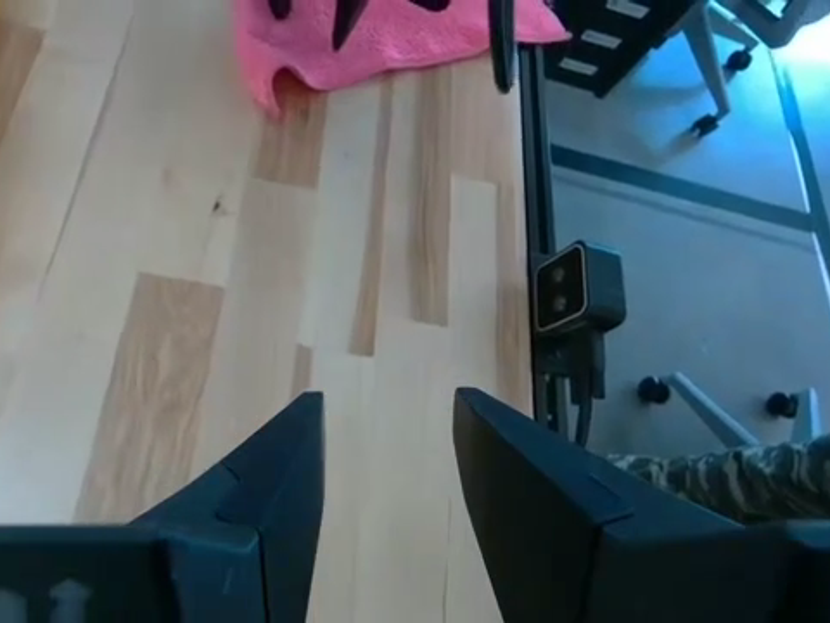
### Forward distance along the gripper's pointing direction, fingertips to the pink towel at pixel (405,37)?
13.7 inches

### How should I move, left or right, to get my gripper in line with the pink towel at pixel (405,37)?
right

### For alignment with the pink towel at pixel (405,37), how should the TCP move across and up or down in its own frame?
right 1.5 inches, then up 4.2 inches

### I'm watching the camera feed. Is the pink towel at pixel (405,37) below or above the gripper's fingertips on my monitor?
above

